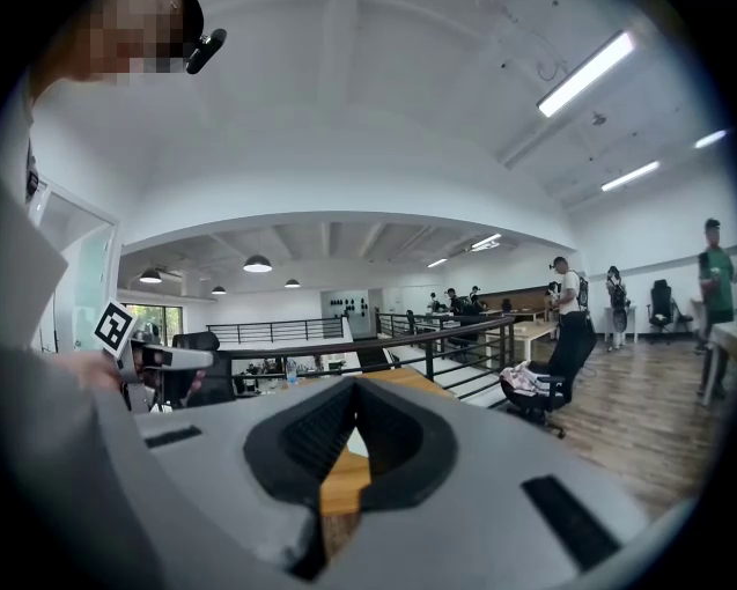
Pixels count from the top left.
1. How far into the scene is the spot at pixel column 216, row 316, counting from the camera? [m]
5.88 m
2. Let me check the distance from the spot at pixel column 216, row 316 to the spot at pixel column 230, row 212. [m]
7.12 m
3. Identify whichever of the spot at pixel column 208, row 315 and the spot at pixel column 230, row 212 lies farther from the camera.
the spot at pixel column 208, row 315
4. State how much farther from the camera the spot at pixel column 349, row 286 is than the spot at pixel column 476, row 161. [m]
5.08 m
